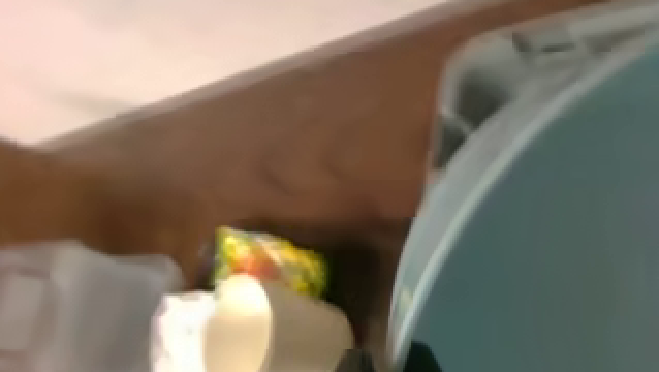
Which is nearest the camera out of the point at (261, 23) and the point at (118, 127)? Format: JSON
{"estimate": "point at (261, 23)"}
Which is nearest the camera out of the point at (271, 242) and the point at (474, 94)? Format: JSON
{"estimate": "point at (474, 94)"}
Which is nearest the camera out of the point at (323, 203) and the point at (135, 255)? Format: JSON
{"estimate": "point at (323, 203)"}
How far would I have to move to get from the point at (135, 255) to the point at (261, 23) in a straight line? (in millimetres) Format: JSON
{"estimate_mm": 334}
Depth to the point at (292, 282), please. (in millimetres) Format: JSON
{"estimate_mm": 530}
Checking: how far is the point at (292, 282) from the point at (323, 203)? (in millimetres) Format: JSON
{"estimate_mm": 68}
